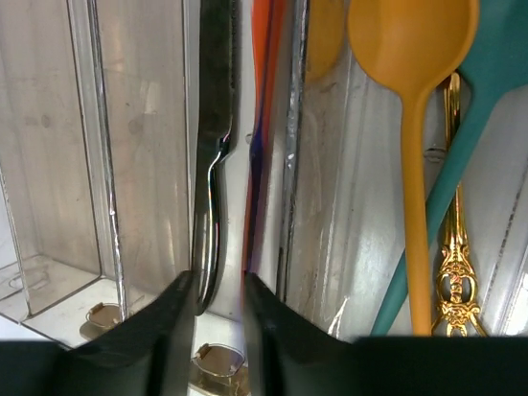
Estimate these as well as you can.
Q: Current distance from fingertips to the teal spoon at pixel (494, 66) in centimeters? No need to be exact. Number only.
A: 12
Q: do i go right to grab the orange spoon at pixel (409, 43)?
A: yes
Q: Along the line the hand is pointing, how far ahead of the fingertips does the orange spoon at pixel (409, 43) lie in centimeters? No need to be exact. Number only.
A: 5
